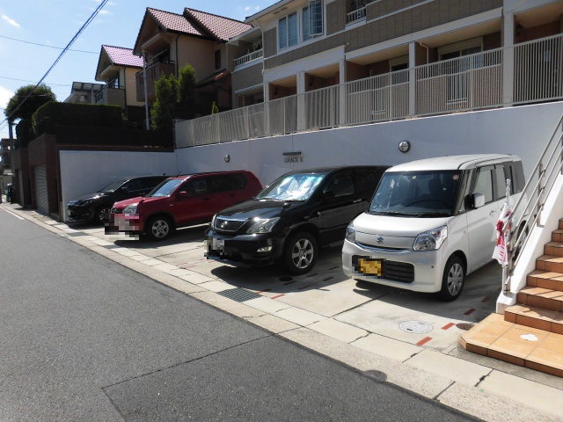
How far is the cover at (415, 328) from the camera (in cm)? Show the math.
Opposite edges: (398, 326), (432, 328)
True size ≈ 33.7 cm
Size in the image = √((432 - 398)² + (328 - 326)²) = 34 px
Focal length ≈ 390 px
Distance from the camera = focal length × true size / size in the image = 390 × 33.7 / 34 = 386.6 cm
